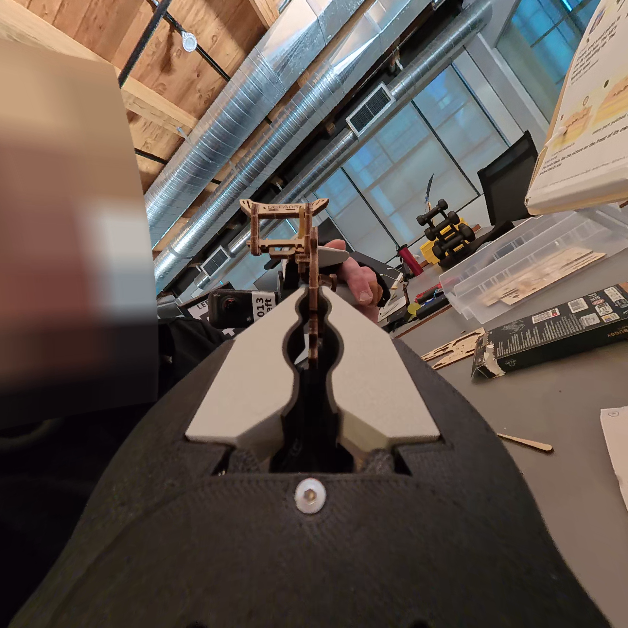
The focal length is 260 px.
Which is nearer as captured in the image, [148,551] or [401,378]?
[148,551]

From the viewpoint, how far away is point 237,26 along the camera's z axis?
97.44 inches

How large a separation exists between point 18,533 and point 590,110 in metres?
0.696

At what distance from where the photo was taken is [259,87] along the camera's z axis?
2.449 m

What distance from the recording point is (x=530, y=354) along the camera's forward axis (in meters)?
0.344

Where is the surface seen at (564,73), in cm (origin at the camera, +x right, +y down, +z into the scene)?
(361.0, -346.9, 379.4)

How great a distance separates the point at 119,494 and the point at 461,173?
578.7 cm

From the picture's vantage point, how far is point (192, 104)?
2876 mm

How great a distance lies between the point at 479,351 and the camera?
1.356 feet

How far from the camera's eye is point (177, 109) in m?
2.667

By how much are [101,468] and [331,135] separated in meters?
5.485

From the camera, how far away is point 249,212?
145 millimetres

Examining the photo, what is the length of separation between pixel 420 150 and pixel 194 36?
12.821ft

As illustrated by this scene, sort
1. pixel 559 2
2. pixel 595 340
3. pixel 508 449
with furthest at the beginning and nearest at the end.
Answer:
pixel 559 2, pixel 595 340, pixel 508 449

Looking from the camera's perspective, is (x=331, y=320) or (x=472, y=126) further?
(x=472, y=126)

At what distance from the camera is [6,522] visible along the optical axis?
0.715 feet

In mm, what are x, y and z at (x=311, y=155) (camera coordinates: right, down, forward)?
(-39, -2903, 4837)

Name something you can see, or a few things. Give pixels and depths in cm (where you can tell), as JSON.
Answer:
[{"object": "clear tray", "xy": [530, 271]}, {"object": "wooden stick", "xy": [525, 442], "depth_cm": 26.0}, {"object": "wooden offcut sheet", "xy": [452, 350], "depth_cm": 52.9}, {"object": "black box", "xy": [550, 333], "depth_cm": 33.8}, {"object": "propped booklet", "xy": [584, 119], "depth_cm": 30.4}]
